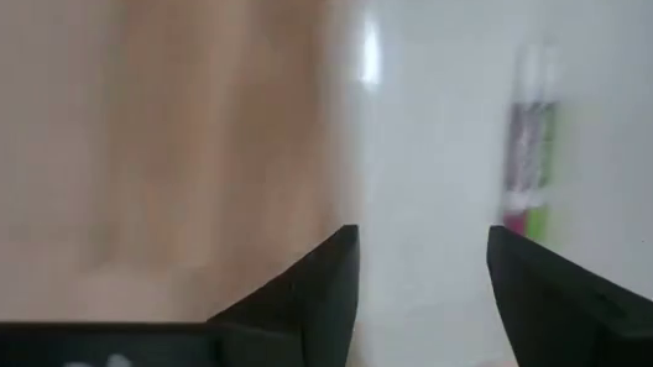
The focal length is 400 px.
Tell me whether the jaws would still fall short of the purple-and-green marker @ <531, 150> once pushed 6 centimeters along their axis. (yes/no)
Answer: yes
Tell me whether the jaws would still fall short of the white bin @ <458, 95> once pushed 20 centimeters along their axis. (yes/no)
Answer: no
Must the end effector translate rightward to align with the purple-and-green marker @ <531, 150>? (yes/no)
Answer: yes
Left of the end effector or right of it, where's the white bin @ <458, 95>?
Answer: right
